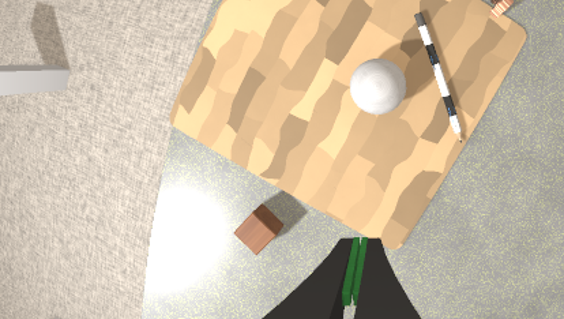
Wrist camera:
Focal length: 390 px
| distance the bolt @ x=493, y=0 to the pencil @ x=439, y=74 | 101 millimeters |
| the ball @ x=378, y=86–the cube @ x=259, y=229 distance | 202 millimeters |
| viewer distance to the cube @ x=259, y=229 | 432 millimeters |
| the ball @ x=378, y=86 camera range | 351 millimeters |
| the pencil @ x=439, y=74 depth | 378 millimeters |
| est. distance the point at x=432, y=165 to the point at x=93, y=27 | 1483 millimeters |
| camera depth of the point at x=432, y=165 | 404 millimeters |
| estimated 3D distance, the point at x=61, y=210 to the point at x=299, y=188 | 1578 millimeters |
